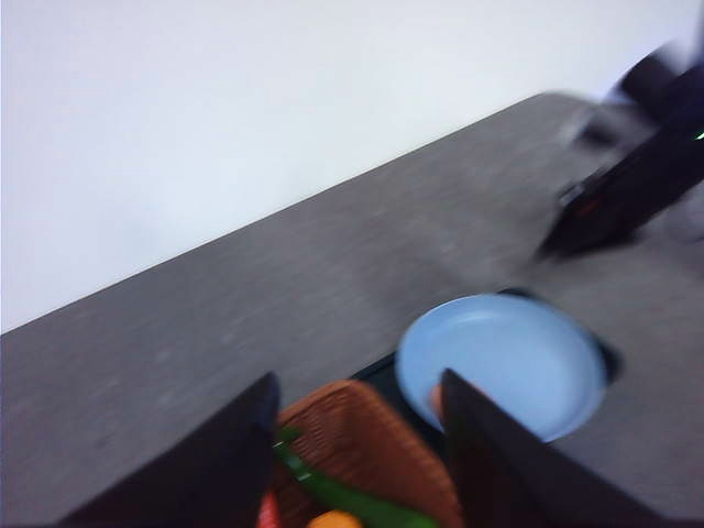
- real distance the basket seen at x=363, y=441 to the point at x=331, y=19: 61.0 cm
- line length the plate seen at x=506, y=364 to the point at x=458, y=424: 48.4 cm
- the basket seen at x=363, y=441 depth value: 47.4 cm
